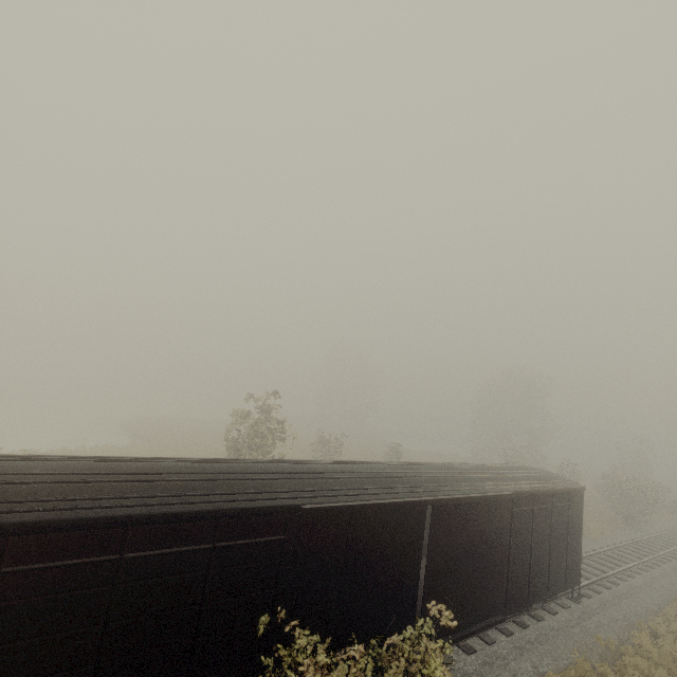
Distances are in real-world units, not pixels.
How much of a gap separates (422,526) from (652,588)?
17543mm

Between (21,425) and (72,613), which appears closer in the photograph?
(72,613)

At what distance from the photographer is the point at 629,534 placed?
2530 centimetres

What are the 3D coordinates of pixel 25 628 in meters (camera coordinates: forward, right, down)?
(4.39, -4.05, 3.76)

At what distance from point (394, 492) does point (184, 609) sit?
15.6ft

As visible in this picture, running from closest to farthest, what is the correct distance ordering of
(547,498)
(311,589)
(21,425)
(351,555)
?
(311,589) → (351,555) → (547,498) → (21,425)

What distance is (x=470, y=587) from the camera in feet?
30.7

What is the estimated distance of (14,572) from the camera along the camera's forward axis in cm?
432

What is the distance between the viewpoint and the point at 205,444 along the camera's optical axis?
34375mm

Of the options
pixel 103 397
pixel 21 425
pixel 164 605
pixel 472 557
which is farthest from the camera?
pixel 103 397

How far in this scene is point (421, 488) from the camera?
9000 mm

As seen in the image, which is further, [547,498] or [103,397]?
[103,397]

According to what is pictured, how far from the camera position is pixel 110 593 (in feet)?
16.0

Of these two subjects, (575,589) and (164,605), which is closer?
(164,605)

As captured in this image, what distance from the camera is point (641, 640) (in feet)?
41.8

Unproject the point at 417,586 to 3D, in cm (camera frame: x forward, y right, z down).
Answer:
(825, 192, 605)

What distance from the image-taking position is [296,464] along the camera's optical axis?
345 inches

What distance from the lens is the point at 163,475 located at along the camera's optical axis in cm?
638
